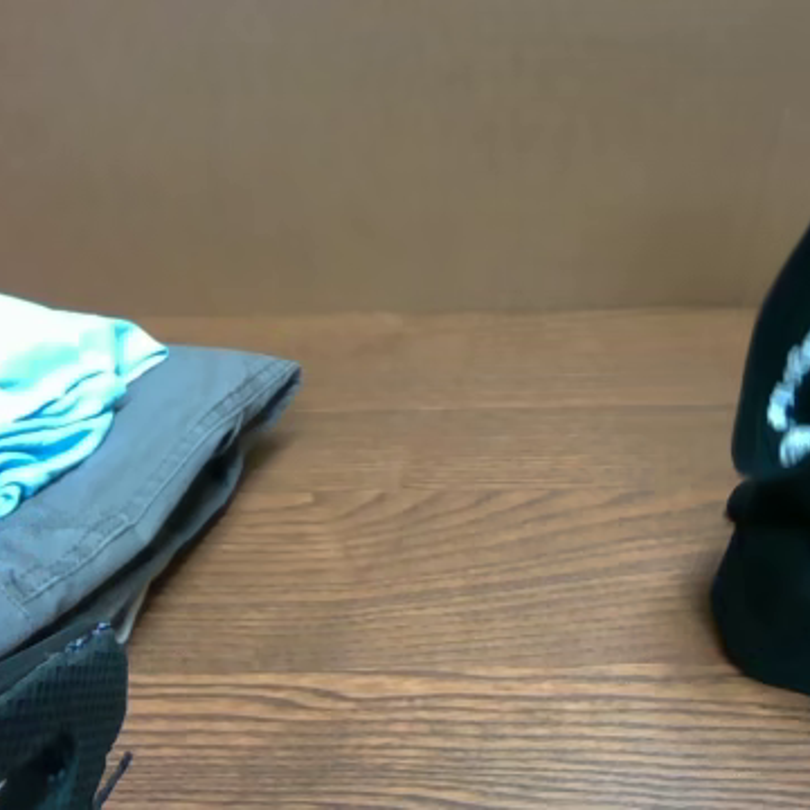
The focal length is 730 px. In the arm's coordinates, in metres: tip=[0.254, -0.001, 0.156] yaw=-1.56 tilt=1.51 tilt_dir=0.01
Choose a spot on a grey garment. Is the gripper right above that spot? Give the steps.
Grey garment: pixel (111, 518)
Going straight down, the gripper lands: below the image
Gap right in the image ≈ -0.149 m
Gap up in the image ≈ 0.167 m
Image right, in the arm's axes = (cos(yaw), sin(yaw)) = (cos(-1.56), sin(-1.56)) = (0.011, -1.000)
Image up, in the arm's axes = (-sin(yaw), cos(yaw)) = (1.000, 0.011)
Move = gap right * image right + gap up * image up = -0.149 * (0.011, -1.000) + 0.167 * (1.000, 0.011) = (0.165, 0.151) m
Goal = tip + move = (0.254, -0.001) + (0.165, 0.151) = (0.419, 0.150) m
Distance to move = sqrt(0.165^2 + 0.151^2) = 0.224 m
Lined up (within 0.02 m)? 0.224 >= 0.02, so no
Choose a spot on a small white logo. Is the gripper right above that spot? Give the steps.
Small white logo: pixel (802, 435)
Going straight down, the gripper lands: below the image
Gap right in the image ≈ 0.114 m
Gap up in the image ≈ 0.151 m
Image right, in the arm's axes = (cos(yaw), sin(yaw)) = (cos(-1.56), sin(-1.56)) = (0.011, -1.000)
Image up, in the arm's axes = (-sin(yaw), cos(yaw)) = (1.000, 0.011)
Move = gap right * image right + gap up * image up = 0.114 * (0.011, -1.000) + 0.151 * (1.000, 0.011) = (0.152, -0.112) m
Goal = tip + move = (0.254, -0.001) + (0.152, -0.112) = (0.406, -0.113) m
Distance to move = sqrt(0.152^2 + (-0.112)^2) = 0.189 m
Lined up (within 0.02 m)? 0.189 >= 0.02, so no
